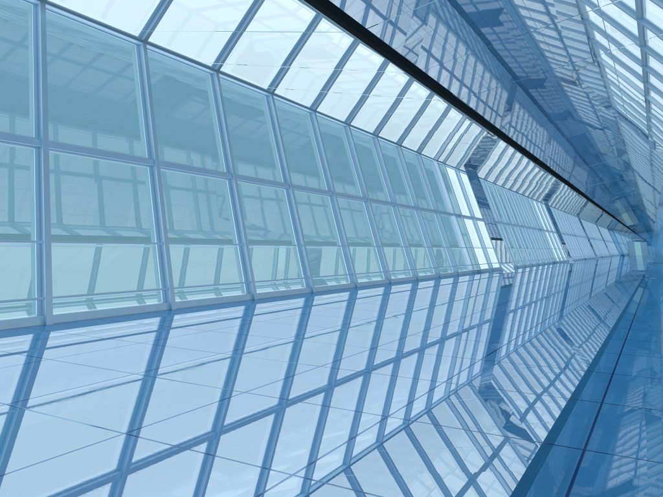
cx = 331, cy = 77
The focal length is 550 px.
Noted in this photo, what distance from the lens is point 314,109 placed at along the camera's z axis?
1471cm

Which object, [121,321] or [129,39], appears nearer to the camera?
[121,321]

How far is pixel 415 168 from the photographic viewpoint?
132 ft

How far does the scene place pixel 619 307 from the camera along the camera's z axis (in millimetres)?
9068

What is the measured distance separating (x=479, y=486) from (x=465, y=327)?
473 cm

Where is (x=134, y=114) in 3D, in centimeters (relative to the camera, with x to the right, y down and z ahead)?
(-1944, 360, 5406)

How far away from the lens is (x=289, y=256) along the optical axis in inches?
1555

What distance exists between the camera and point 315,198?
39.7 m

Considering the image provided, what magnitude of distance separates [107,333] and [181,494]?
4336 mm

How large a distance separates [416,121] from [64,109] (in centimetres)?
5178

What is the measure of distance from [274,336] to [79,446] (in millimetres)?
3424

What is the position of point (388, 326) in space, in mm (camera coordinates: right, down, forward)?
(687, 2985, 6576)

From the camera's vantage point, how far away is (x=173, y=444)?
2.61 metres

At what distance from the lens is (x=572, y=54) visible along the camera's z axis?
9015 mm

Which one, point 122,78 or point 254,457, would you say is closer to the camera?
point 254,457

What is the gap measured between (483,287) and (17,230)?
2105 inches

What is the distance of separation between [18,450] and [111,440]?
40 cm

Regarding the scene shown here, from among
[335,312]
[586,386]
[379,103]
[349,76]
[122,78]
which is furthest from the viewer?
[122,78]

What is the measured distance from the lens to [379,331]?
6210 mm

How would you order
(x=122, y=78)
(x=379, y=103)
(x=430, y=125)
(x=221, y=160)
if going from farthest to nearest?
(x=122, y=78) > (x=221, y=160) > (x=430, y=125) > (x=379, y=103)

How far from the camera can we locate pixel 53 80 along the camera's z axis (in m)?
57.0

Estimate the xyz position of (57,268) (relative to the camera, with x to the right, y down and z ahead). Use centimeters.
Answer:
(-2569, 1790, 5148)

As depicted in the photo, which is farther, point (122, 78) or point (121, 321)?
point (122, 78)
